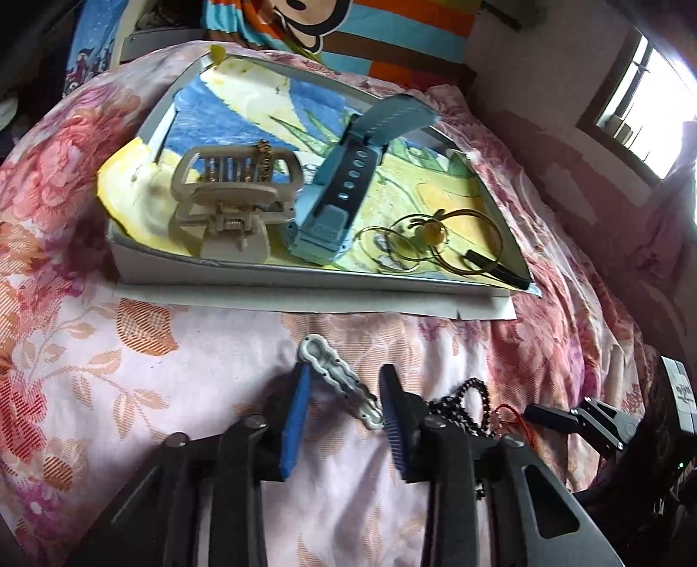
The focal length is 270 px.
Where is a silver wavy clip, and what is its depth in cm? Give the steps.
Pixel: (335, 379)
Opposite edges: (334, 391), (354, 371)
Apparent size = √((354 − 334)² + (391 − 371)²) = 28 px
Physical size ≈ 1.3 cm
Depth = focal length × physical size ÷ apparent size = 270 × 1.3 ÷ 28 = 12.5 cm
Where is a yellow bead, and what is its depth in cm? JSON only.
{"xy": [428, 233], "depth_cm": 18.8}
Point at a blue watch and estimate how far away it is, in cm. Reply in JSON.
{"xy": [340, 192], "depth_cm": 11.6}
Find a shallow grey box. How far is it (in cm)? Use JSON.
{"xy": [270, 279], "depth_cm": 11.6}
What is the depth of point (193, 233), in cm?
10.9
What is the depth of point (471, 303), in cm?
21.5
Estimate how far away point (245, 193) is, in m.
0.09
